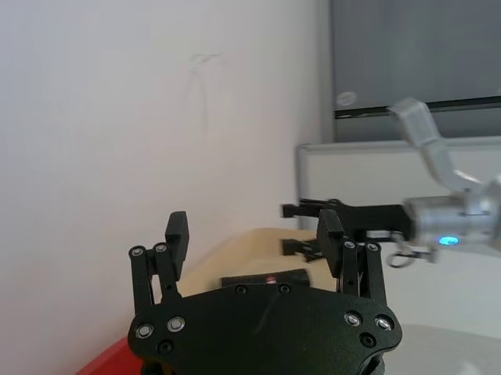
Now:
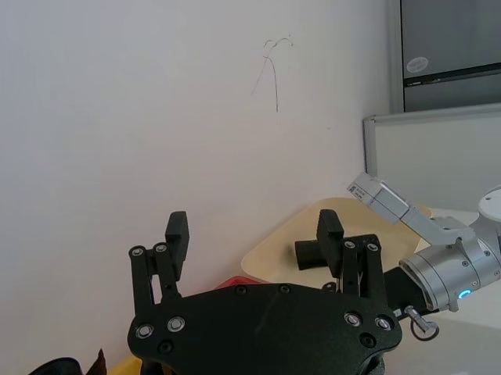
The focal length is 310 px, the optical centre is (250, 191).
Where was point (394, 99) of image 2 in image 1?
[325, 129]
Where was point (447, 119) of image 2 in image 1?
[374, 152]
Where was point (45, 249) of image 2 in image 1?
out of view
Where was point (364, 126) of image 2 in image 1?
[298, 154]
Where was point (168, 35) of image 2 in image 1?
[66, 28]
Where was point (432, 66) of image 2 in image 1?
[359, 100]
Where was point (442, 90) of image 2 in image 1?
[368, 124]
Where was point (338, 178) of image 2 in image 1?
[271, 206]
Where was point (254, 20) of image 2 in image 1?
[182, 31]
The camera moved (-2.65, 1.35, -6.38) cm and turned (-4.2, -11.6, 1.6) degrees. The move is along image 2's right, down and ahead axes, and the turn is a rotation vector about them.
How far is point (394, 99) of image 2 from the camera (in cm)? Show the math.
Same point in image 1: (325, 129)
Lens distortion: small
Corrected for the turn = (325, 129) rotated by (4.2, 11.6, -1.6) degrees = (396, 96)
Disparity in y = 96 − 99 = -3 px, too small to triangulate
Estimated depth ≈ 118.5 cm
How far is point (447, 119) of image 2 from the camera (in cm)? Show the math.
Same point in image 1: (374, 152)
Lens distortion: small
Corrected for the turn = (374, 152) rotated by (4.2, 11.6, -1.6) degrees = (455, 118)
Disparity in x = 455 − 447 = 8 px, too small to triangulate
Estimated depth ≈ 83.2 cm
